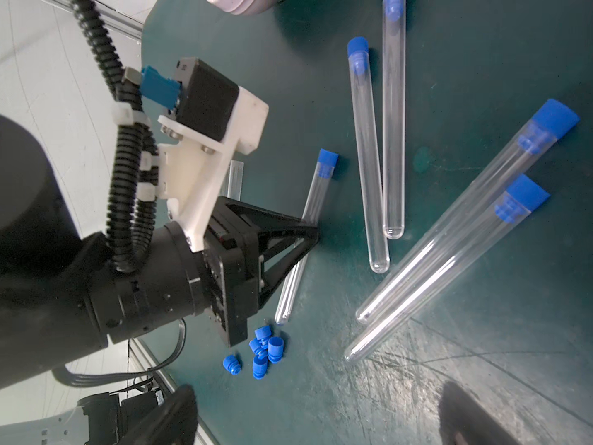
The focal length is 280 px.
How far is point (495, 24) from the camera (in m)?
0.159
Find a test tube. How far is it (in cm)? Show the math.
Location: (357, 45)
Edge pixels: (356, 37), (380, 273)
Apparent size = √((380 - 356)² + (273 - 37)²) = 237 px
True size ≈ 16.9 cm
Distance = focal length · true size / apparent size = 280 · 16.9 / 237 = 20.0 cm
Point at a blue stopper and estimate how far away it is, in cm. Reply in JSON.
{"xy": [275, 342], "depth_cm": 28.1}
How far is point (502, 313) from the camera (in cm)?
15.2
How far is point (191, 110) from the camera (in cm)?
13.4
